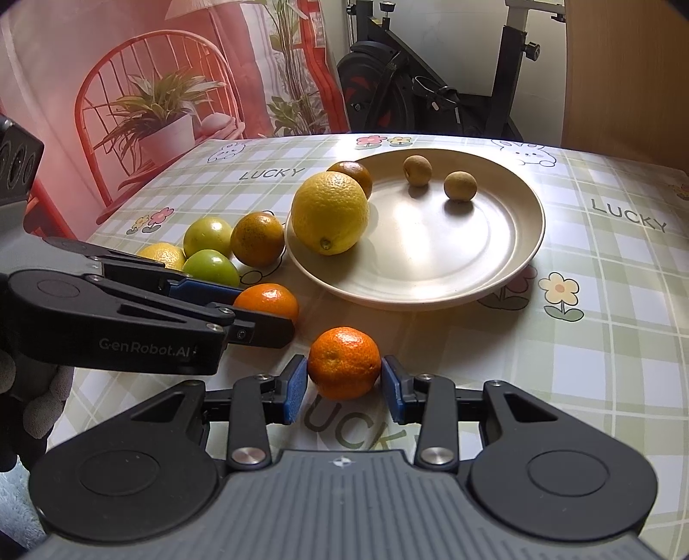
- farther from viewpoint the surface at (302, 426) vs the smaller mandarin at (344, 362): the surface at (302, 426)
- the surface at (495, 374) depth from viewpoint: 149 millimeters
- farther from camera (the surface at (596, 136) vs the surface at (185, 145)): the surface at (185, 145)
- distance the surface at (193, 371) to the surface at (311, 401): 75 millimeters
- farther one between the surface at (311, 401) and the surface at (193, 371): the surface at (311, 401)
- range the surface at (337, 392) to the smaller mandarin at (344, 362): 14 millimeters
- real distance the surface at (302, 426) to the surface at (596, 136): 545 millimeters
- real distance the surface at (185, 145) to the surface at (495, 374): 751 millimeters
